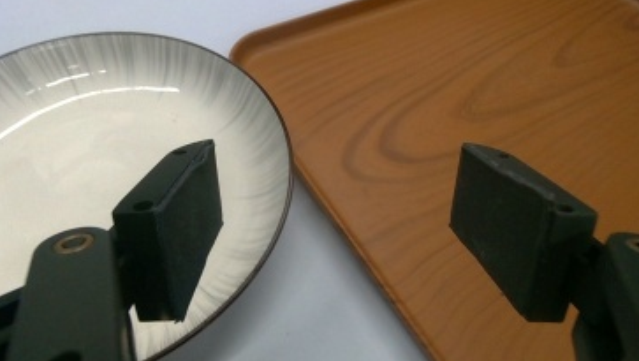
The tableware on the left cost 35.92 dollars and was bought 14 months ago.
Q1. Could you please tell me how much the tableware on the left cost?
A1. It cost 35.92 dollars.

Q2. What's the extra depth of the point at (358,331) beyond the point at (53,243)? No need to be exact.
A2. 10 centimeters

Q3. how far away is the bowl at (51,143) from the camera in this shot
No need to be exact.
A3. 20 centimeters

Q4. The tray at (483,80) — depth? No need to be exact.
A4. 27 centimeters

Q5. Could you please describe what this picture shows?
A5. A robot gripper's two dark fingers are held above a pale round plate with a dark rim and a brown wood-grain tray, both on a white surface.

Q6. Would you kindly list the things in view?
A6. Plate, tray, gripper fingers, white surface.

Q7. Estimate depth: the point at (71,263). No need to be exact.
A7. 7 centimeters

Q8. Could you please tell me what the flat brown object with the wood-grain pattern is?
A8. It is a tray.

